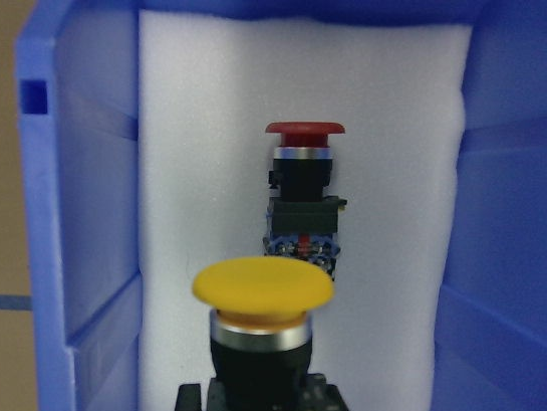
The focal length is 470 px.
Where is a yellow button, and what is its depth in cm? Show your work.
Pixel: (256, 285)
Edge pixels: (194, 283), (333, 287)
Size in pixels = √((333 - 194)² + (287 - 283)²) = 139 px
True size ≈ 4.1 cm
Depth = focal length × true size / size in pixels = 470 × 4.1 / 139 = 13.9 cm
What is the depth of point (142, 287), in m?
0.262
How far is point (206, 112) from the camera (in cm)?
24.8
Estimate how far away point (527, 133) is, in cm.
19.3
